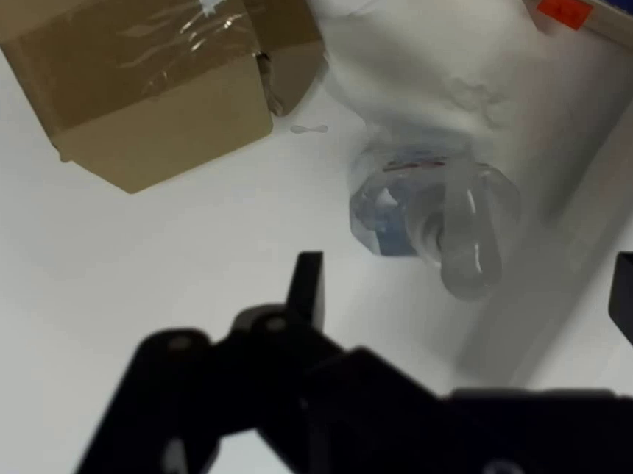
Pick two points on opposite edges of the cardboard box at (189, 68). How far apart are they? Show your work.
Physical span ≈ 14.6 cm
Endpoints: (12, 68), (317, 68)
Span in the image = 317 - 12 = 305 px
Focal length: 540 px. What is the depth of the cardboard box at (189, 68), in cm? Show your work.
Distance from the camera = focal length · physical span / span in the image = 540 · 14.6 / 305 = 25.8 cm
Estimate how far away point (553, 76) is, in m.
0.321
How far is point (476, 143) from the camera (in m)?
0.328
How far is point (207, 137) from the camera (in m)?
0.276
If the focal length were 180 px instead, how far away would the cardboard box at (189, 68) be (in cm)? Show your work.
Distance from the camera = focal length · physical span / span in the image = 180 · 14.6 / 305 = 8.6 cm
